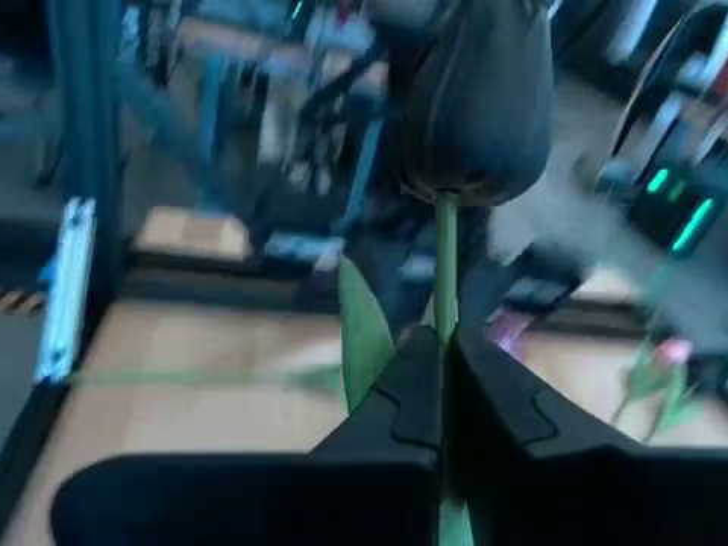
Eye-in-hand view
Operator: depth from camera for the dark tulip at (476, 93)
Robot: about 0.10 m
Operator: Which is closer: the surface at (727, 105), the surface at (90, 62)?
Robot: the surface at (90, 62)
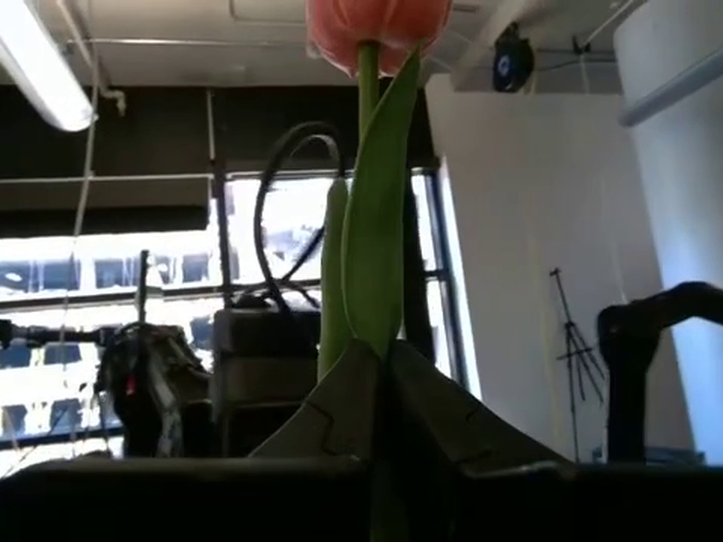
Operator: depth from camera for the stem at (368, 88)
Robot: about 0.12 m
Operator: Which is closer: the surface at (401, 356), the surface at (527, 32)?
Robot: the surface at (401, 356)
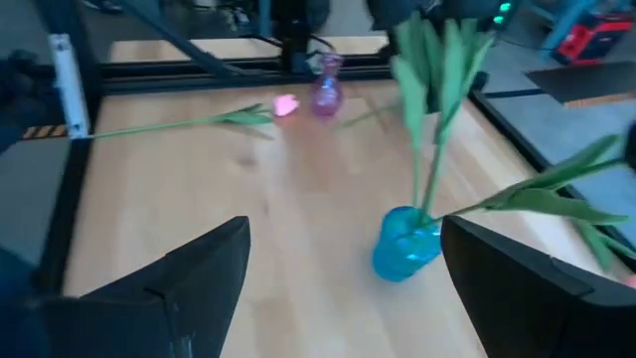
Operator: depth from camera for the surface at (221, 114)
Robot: about 0.57 m
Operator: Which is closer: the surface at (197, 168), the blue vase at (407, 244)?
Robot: the blue vase at (407, 244)
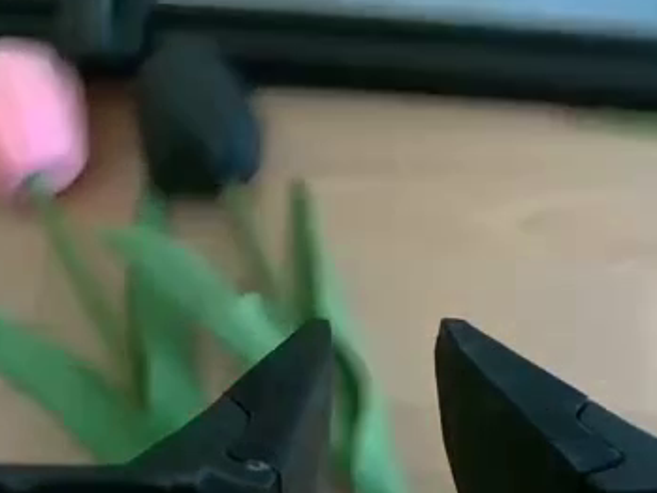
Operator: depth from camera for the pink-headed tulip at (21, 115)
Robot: about 0.18 m
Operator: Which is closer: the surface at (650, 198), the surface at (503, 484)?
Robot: the surface at (503, 484)
